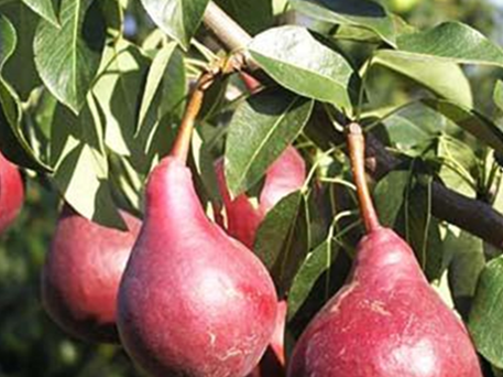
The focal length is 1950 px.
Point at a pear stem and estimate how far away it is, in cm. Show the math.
Location: (360, 175)
Edge pixels: (352, 122), (371, 232)
Apparent size = √((371 − 352)² + (232 − 122)²) = 112 px
Real size ≈ 4.5 cm
Distance = focal length × real size ÷ apparent size = 1950 × 4.5 ÷ 112 = 78.3 cm
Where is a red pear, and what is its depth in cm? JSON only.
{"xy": [192, 291], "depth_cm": 74.5}
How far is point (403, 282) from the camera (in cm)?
76.5
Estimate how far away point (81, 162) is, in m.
0.89
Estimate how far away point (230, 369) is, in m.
0.76
